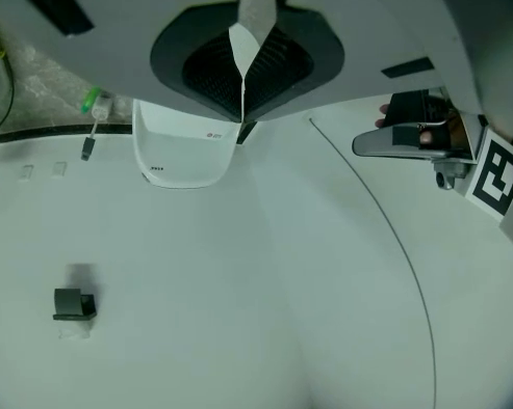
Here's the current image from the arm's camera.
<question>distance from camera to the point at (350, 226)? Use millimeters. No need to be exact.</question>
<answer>590</answer>
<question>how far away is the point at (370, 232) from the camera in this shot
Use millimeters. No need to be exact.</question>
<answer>526</answer>
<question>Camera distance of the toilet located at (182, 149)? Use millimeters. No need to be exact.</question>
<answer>537</answer>
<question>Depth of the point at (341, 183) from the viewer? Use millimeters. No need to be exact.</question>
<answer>609</answer>
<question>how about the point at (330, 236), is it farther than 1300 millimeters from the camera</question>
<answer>no</answer>
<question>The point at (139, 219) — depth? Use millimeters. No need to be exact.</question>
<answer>652</answer>
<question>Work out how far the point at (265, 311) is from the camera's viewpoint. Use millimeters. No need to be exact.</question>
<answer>811</answer>
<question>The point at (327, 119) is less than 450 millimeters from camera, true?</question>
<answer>no</answer>
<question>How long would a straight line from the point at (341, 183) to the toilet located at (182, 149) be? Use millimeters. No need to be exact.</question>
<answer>646</answer>
